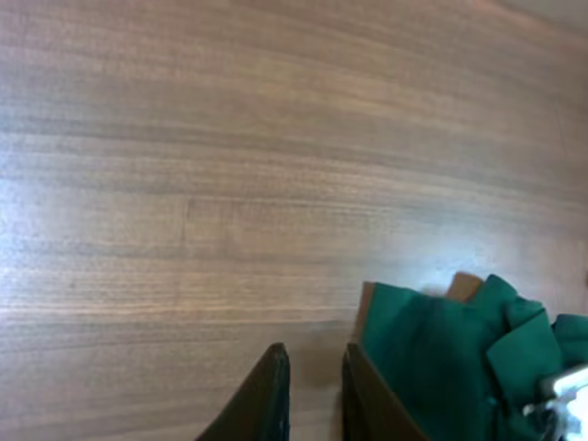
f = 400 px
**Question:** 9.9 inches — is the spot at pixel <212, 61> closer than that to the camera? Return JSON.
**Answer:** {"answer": false}

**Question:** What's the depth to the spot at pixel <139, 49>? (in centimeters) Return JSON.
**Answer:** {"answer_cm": 33.8}

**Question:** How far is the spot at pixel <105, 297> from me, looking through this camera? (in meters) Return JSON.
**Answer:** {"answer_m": 0.312}

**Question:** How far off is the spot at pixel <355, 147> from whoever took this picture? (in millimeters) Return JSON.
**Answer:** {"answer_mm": 390}

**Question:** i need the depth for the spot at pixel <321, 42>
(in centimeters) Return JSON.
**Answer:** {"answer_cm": 39.0}

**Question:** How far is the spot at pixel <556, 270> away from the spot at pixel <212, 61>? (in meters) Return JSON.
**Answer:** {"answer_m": 0.448}

